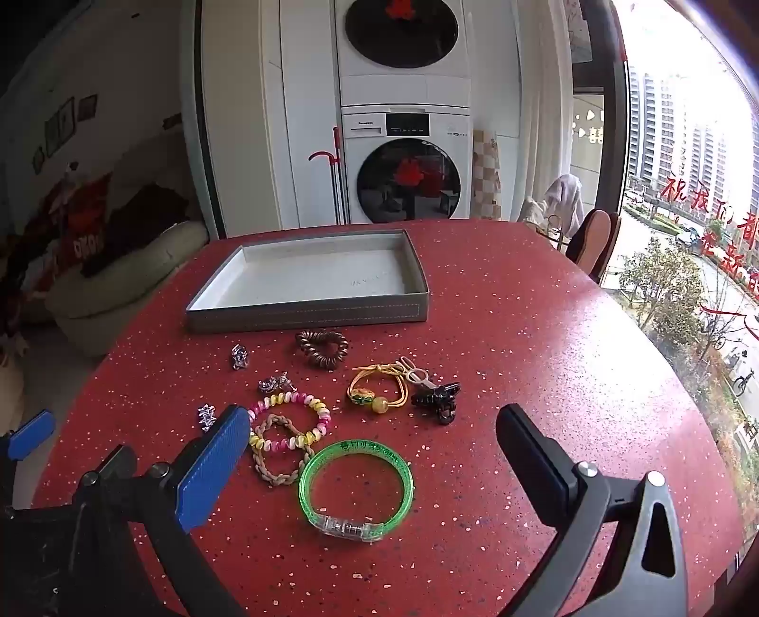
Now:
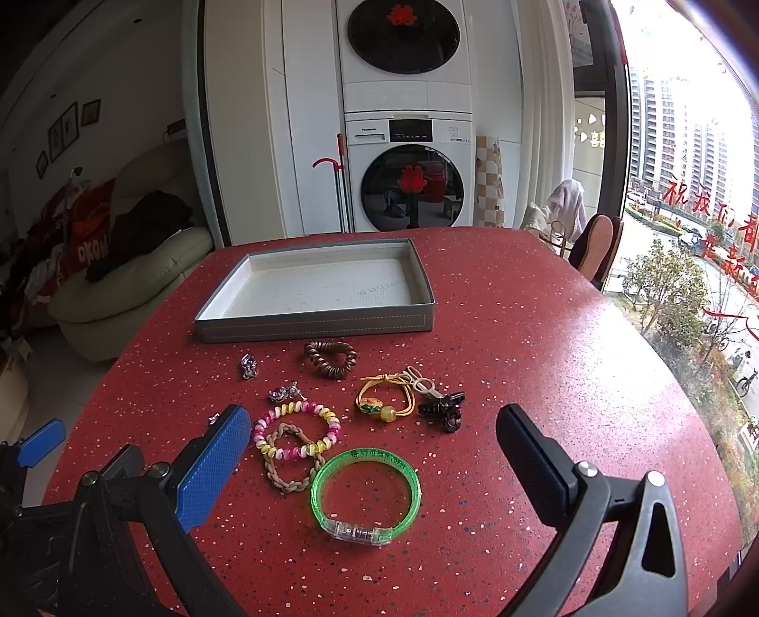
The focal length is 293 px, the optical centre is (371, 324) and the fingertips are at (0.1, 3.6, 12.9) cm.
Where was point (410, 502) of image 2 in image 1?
[403, 496]
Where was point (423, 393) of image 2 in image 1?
[417, 384]
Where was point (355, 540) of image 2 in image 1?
[344, 535]
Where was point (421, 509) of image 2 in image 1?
[413, 504]
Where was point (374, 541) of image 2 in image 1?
[364, 537]
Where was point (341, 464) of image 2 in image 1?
[331, 456]
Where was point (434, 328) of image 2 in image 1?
[428, 318]
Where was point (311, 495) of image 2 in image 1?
[299, 489]
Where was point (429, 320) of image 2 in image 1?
[423, 310]
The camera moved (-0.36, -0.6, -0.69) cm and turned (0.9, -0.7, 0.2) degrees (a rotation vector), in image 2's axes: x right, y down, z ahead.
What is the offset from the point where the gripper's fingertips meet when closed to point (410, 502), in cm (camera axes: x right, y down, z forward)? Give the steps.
In image 1: (403, 496)
Lens distortion: too large to triangulate
Estimated depth ≈ 17.5 cm
Right of the camera ≈ 2.7 cm
Down from the camera ≈ 12.4 cm
From the fingertips = (right, down, depth) - fingertips = (2.7, 12.4, 17.5) - (0.1, 3.6, 12.9) = (2.6, 8.8, 4.6) cm
Between the fingers? no
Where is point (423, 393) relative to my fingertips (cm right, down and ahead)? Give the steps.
In image 1: (417, 384)
Lens distortion: small
With the camera's turn undone = (417, 384) rotated by (-0.9, 0.7, -0.2) degrees = (421, 389)
Disparity in y = 389 - 393 = -4 px, too small to triangulate
Estimated depth ≈ 24.6 cm
Right of the camera ≈ 4.5 cm
Down from the camera ≈ 6.0 cm
From the fingertips = (right, down, depth) - fingertips = (4.5, 6.0, 24.6) - (0.1, 3.6, 12.9) = (4.4, 2.4, 11.7) cm
Between the fingers? no
